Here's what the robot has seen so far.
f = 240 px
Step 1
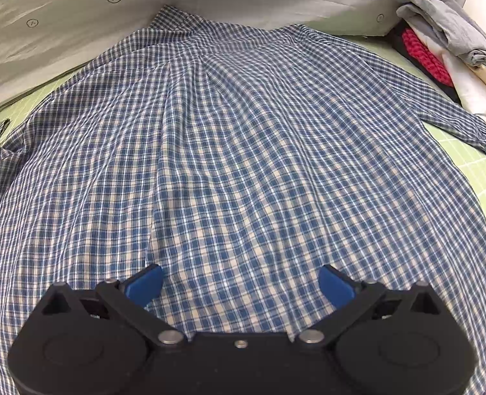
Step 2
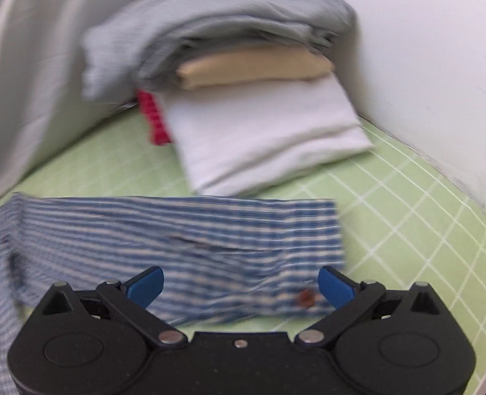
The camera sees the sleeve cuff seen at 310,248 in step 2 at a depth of 18.0 centimeters.
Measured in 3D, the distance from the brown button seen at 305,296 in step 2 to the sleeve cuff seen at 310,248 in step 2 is 4.0 centimeters.
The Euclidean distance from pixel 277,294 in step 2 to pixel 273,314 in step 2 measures 1.5 centimeters.
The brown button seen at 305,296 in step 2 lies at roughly 15.4 centimeters from the camera.
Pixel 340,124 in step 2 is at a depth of 24.2 centimeters.
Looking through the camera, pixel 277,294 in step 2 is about 16.0 centimeters away.
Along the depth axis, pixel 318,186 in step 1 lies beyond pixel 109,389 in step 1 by 15.5 centimeters.
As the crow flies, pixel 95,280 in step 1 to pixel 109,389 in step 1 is 13.3 centimeters.
